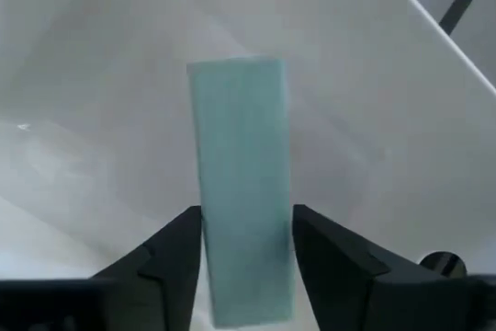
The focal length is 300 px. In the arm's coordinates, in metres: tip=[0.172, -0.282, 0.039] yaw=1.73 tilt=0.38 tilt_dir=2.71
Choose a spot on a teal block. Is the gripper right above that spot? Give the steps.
Teal block: at (239, 138)
Spot straight below the gripper: (250, 216)
Offset right in the image ≈ -0.008 m
Offset up in the image ≈ 0.028 m
Image right, in the arm's axes = (cos(yaw), sin(yaw)) = (cos(1.73), sin(1.73)) = (-0.159, 0.987)
Image up, in the arm's axes = (-sin(yaw), cos(yaw)) = (-0.987, -0.159)
Move = offset right × image right + offset up × image up = -0.008 × (-0.159, 0.987) + 0.028 × (-0.987, -0.159) = (-0.026, -0.012) m
New position = tip + move = (0.172, -0.282) + (-0.026, -0.012) = (0.146, -0.294) m
Length of the move = √((-0.026)² + (-0.012)²) = 0.029 m
Lined up (within 0.02 m)? 0.029 ≥ 0.02, so no
